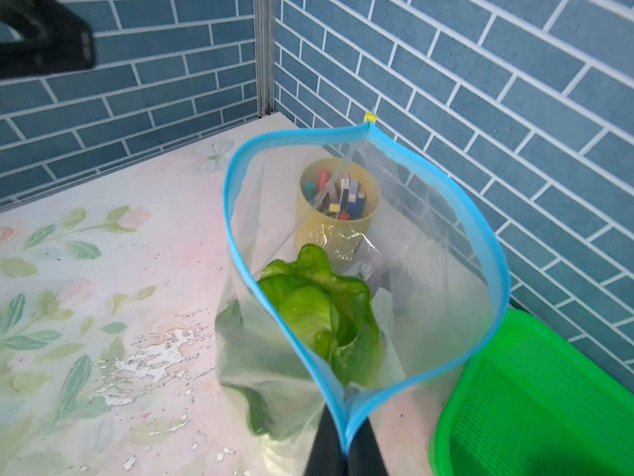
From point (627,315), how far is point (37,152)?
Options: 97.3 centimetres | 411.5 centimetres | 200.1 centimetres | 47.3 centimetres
97.3 centimetres
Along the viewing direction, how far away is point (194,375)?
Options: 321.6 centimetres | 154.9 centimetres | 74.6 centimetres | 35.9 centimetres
35.9 centimetres
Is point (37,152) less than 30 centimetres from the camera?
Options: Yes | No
No
